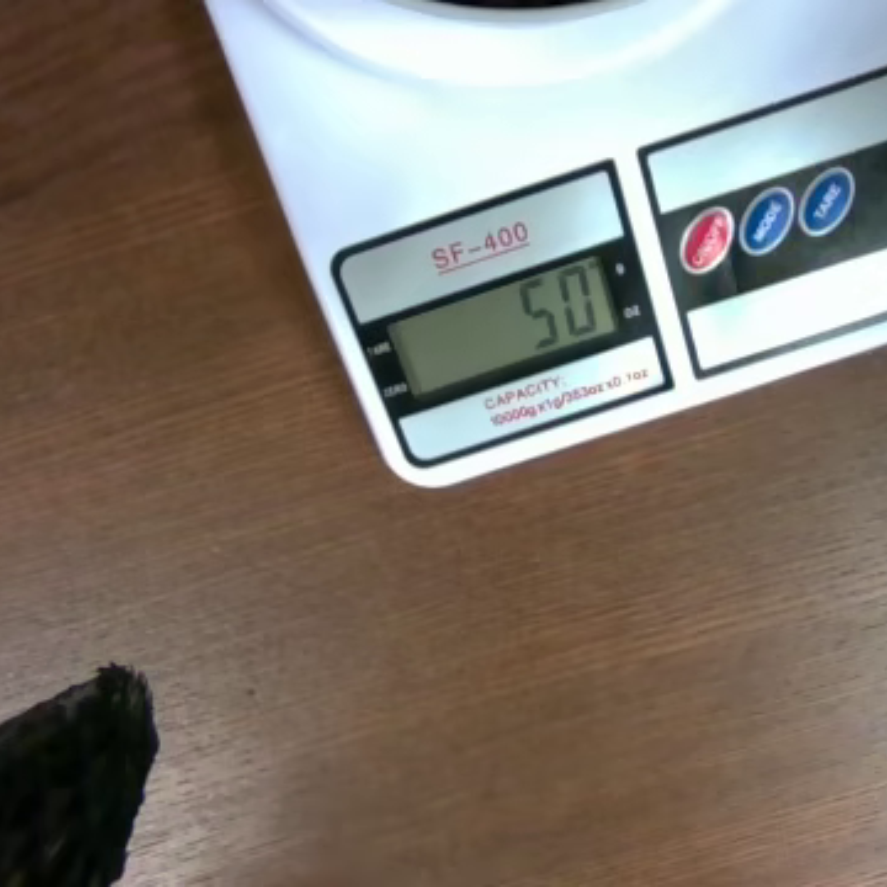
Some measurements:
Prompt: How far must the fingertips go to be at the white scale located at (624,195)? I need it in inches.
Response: 5in

